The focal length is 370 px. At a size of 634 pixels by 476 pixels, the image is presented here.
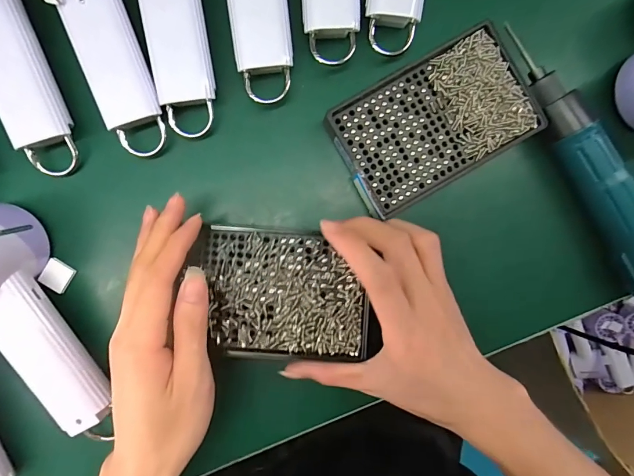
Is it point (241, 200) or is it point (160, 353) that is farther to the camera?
point (241, 200)

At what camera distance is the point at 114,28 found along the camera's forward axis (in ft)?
0.815

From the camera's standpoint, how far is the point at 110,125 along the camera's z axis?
26.1 cm

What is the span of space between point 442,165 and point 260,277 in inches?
6.18

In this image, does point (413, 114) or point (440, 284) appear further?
point (413, 114)

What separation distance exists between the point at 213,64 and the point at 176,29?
3.1cm

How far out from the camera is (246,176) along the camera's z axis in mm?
298

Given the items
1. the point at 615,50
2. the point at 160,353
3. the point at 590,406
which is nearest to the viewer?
the point at 160,353

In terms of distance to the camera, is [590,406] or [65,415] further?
[590,406]

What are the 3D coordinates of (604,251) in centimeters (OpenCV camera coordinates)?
(21.6, 1.0, 27.6)

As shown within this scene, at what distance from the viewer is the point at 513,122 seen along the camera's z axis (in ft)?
0.867

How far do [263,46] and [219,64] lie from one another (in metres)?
0.036

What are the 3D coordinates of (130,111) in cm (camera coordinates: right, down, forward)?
(-13.2, -9.0, 25.9)

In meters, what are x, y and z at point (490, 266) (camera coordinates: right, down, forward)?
(0.157, 0.025, 0.332)

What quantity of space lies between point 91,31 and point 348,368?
0.284 metres

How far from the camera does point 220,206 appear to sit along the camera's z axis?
298mm

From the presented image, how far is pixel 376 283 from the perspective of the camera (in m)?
0.205

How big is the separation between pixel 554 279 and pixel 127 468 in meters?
0.332

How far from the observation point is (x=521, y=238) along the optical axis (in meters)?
0.314

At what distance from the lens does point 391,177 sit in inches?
10.78

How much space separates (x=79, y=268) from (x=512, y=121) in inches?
13.53

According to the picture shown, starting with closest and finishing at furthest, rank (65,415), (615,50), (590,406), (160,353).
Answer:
(160,353)
(65,415)
(615,50)
(590,406)

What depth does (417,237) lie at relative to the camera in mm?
231
